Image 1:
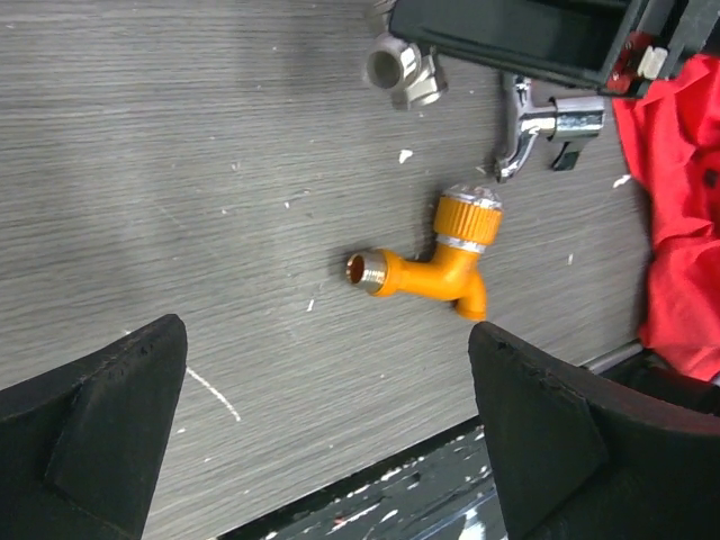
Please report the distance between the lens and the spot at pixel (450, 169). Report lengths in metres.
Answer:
The spot at pixel (450, 169) lies at roughly 0.32 metres from the camera.
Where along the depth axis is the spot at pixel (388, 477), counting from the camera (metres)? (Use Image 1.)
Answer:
Along the camera's viewing axis, the spot at pixel (388, 477) is 0.32 metres out.
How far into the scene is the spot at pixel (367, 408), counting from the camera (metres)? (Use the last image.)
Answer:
The photo places the spot at pixel (367, 408) at a depth of 0.31 metres.
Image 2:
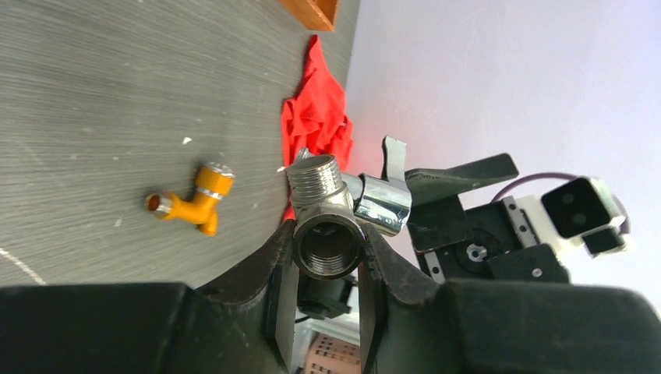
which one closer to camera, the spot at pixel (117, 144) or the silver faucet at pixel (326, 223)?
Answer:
Weighing the spot at pixel (117, 144) against the silver faucet at pixel (326, 223) for camera distance, the nearer is the silver faucet at pixel (326, 223).
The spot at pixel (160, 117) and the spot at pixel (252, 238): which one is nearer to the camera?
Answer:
Of the spot at pixel (160, 117) and the spot at pixel (252, 238), the shallower in depth is the spot at pixel (160, 117).
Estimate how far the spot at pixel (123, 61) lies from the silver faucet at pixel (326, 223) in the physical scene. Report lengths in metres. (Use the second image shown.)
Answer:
Straight-line distance, the silver faucet at pixel (326, 223) to the spot at pixel (123, 61): 0.25 metres.
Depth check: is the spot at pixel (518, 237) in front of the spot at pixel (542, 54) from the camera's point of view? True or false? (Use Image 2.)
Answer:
True
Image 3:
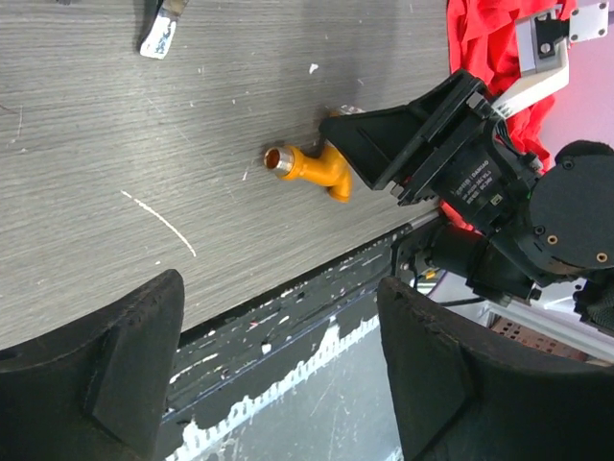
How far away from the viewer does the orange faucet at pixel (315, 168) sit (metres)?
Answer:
In this image, the depth of the orange faucet at pixel (315, 168) is roughly 0.35 metres.
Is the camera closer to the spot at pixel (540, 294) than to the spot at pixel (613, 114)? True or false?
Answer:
True
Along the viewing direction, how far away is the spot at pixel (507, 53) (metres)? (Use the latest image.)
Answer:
From where the picture was taken, the spot at pixel (507, 53) is about 0.54 metres away.
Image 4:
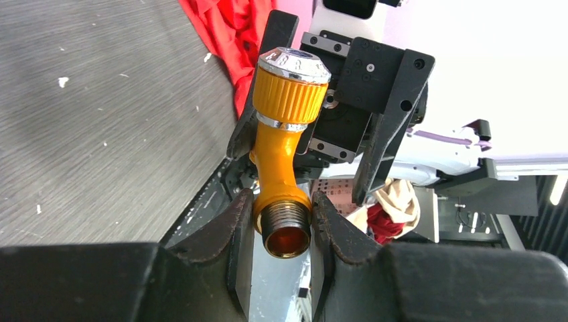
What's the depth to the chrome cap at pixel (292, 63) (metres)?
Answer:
The chrome cap at pixel (292, 63) appears at a camera distance of 0.14 metres.
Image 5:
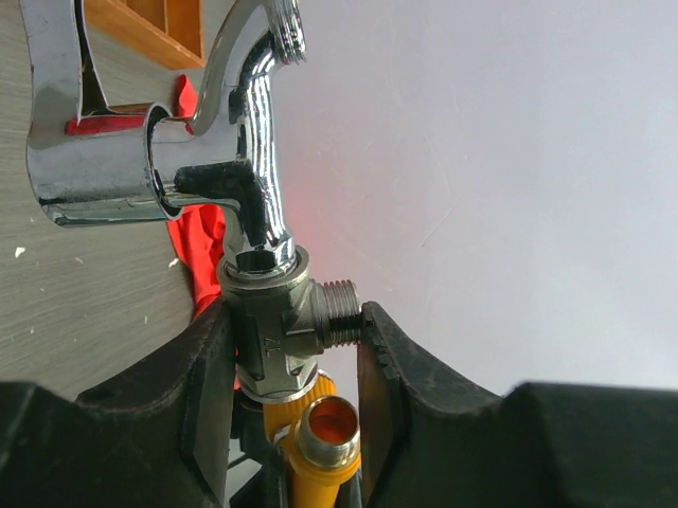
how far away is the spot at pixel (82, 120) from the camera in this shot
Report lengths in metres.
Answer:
The camera sees the spot at pixel (82, 120) at a depth of 0.10 metres.
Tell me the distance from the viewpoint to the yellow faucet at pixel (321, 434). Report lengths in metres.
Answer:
Measured from the camera, the yellow faucet at pixel (321, 434) is 0.15 metres away.
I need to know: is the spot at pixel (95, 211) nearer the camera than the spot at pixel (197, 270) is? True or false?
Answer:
True
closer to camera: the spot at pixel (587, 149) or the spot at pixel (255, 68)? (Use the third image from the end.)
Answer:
Looking at the spot at pixel (587, 149) and the spot at pixel (255, 68), the camera sits closer to the spot at pixel (587, 149).
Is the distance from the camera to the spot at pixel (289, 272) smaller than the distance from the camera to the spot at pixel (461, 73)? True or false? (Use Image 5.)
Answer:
True
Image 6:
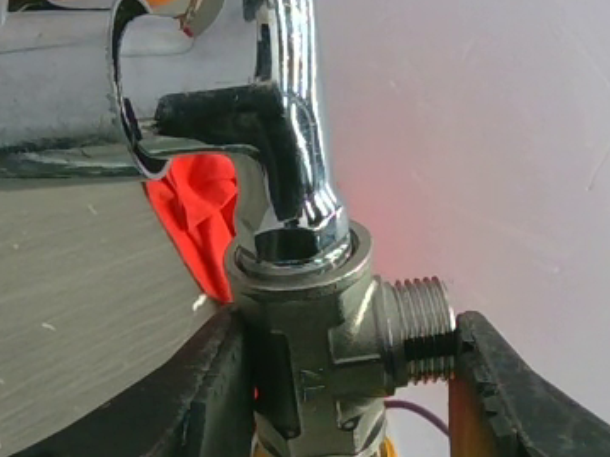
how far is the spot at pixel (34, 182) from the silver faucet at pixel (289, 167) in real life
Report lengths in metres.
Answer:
The Euclidean distance from the silver faucet at pixel (289, 167) to the spot at pixel (34, 182) measures 0.04 metres.
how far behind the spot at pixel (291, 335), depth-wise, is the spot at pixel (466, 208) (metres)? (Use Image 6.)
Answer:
Along the optical axis, the spot at pixel (466, 208) is offset behind the spot at pixel (291, 335) by 0.69 metres.
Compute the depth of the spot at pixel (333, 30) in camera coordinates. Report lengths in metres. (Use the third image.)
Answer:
From the lens, the spot at pixel (333, 30) is about 0.34 metres away.
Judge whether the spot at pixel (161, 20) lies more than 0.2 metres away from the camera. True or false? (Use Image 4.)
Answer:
True
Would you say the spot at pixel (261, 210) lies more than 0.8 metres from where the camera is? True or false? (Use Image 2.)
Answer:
False
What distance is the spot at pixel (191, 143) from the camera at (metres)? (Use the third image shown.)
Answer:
From the lens, the spot at pixel (191, 143) is about 0.28 metres away.
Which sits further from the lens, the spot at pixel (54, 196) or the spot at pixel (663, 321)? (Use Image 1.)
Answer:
Of the spot at pixel (663, 321) and the spot at pixel (54, 196), the one with the larger depth is the spot at pixel (663, 321).
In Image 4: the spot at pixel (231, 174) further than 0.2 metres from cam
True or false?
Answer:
True
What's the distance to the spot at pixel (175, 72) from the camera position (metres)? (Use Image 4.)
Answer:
The scene depth at the spot at pixel (175, 72) is 0.37 metres.
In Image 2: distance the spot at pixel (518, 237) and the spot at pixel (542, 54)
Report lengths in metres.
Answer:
The vector from the spot at pixel (518, 237) to the spot at pixel (542, 54) has a length of 0.60 metres.
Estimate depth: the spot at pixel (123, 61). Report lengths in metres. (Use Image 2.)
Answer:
From the lens, the spot at pixel (123, 61) is about 0.27 metres away.
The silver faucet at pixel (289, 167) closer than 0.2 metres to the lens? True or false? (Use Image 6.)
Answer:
True
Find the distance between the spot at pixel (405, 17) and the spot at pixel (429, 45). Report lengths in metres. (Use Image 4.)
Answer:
The spot at pixel (405, 17) and the spot at pixel (429, 45) sit about 0.08 metres from each other.
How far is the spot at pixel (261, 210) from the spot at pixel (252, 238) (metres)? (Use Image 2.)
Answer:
distance from the spot at pixel (261, 210) to the spot at pixel (252, 238) is roughly 0.05 metres
